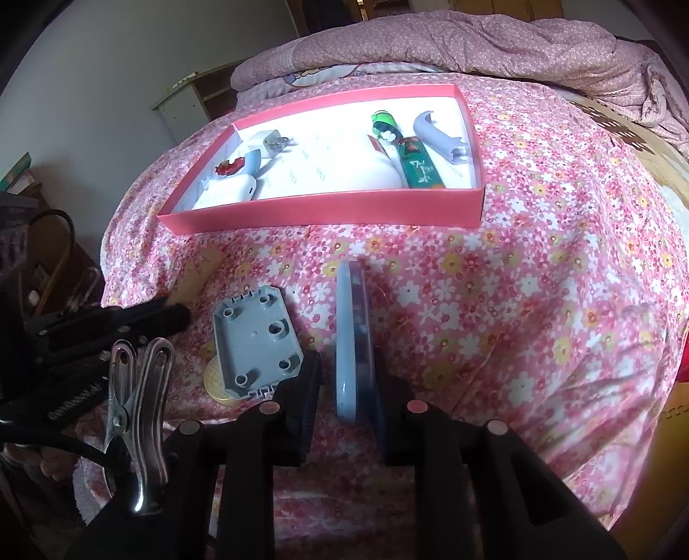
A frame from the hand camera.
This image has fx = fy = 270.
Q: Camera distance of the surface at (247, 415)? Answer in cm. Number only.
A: 7.2
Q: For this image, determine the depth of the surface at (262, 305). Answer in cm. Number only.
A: 15.1
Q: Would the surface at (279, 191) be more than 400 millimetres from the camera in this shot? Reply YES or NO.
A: NO
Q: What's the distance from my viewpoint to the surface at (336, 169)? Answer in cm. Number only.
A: 20.5
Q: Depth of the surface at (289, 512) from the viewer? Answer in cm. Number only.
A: 7.8
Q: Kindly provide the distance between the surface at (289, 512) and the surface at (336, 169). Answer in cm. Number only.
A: 23.0
